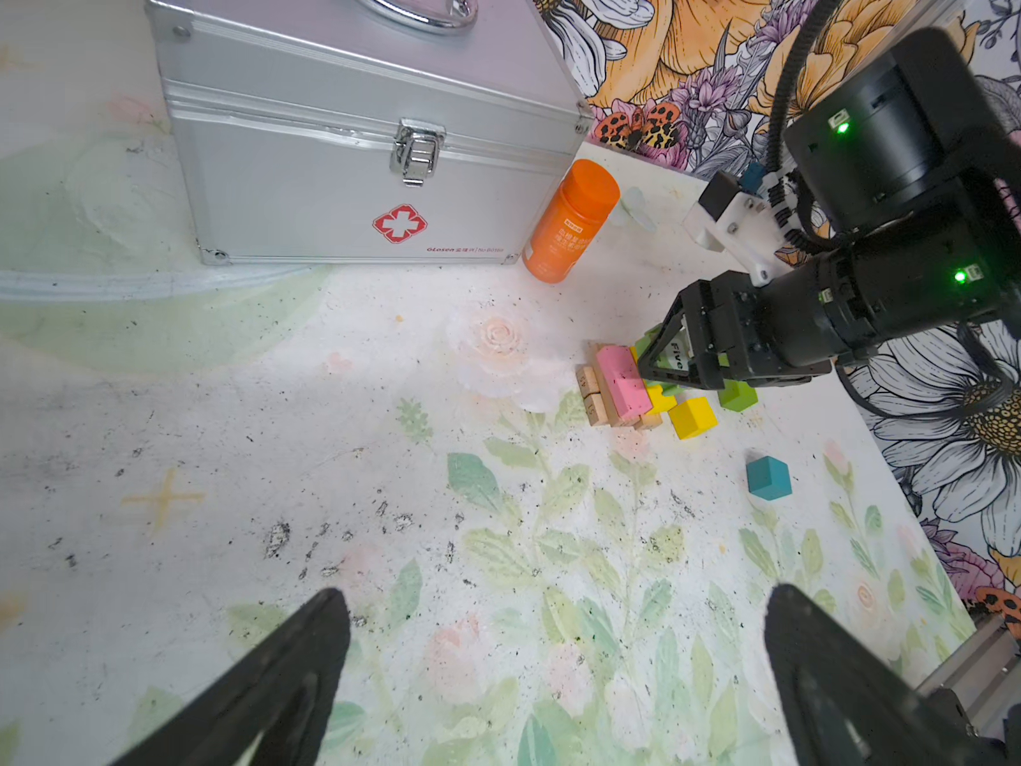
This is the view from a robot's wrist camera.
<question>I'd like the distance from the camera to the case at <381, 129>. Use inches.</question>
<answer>about 10.5 in</answer>
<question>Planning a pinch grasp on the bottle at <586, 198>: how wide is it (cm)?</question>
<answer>about 4.9 cm</answer>
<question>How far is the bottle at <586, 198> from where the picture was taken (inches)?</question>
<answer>about 14.8 in</answer>
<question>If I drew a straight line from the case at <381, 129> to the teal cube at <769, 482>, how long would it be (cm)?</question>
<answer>about 44.2 cm</answer>
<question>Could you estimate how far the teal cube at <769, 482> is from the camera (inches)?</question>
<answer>about 17.3 in</answer>
